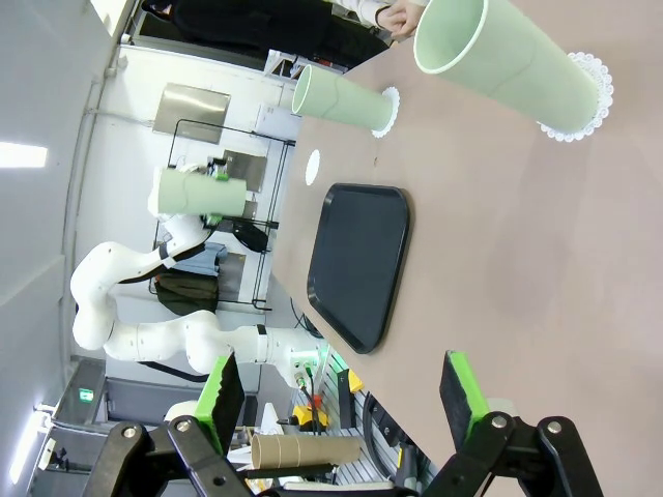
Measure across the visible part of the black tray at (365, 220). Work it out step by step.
Physical size ≈ 26.6 cm
Edge pixels: (341, 336), (372, 185)
Size in pixels = sqrt((372 - 341)^2 + (336 - 185)^2) = 154 px
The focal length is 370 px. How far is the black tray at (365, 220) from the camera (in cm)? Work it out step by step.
Depth = focal length * physical size / size in pixels = 370 * 26.6 / 154 = 63.9 cm
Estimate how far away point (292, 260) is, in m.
1.011
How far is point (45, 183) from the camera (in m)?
2.641
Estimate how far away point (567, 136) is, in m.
0.290
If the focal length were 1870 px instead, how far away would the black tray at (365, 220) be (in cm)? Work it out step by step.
Depth = focal length * physical size / size in pixels = 1870 * 26.6 / 154 = 323.0 cm
